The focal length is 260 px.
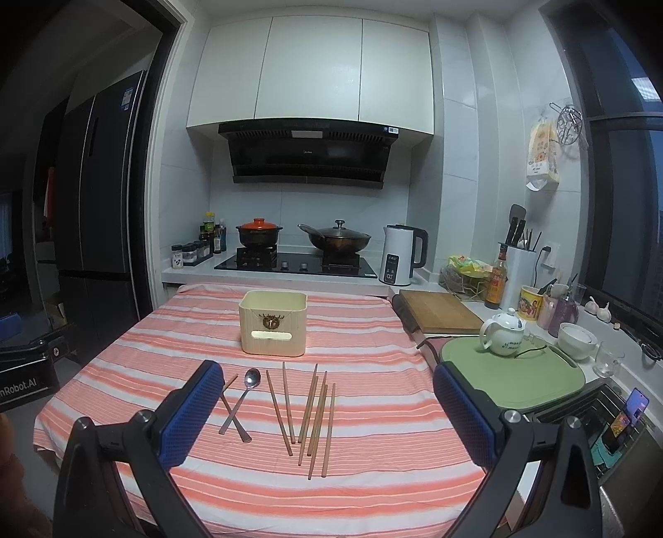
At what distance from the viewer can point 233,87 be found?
0.92 meters

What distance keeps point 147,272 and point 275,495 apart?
3.463 ft

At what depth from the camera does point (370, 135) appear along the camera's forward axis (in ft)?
3.40

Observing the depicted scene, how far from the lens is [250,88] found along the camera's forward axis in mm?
927

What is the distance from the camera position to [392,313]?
86.4 cm

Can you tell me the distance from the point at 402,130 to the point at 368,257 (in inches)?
30.41

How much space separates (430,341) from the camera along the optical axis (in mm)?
578

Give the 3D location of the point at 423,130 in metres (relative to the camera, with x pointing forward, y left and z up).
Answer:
(1.005, -0.469, 0.756)

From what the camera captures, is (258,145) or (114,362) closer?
(114,362)

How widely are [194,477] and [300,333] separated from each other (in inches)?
15.65

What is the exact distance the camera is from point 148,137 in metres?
0.74

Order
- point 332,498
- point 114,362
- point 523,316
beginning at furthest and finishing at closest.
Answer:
point 523,316 → point 114,362 → point 332,498

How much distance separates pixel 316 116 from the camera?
98.8 cm

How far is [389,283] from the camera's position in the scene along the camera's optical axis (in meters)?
1.02

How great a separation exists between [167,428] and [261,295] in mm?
623

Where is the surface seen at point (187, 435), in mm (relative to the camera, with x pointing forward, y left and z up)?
(71, 51, -55)

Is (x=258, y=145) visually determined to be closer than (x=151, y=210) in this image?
No

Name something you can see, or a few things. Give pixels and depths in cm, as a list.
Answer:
- striped tabletop (373, 339): 69.5 cm
- cream box (273, 323): 56.9 cm
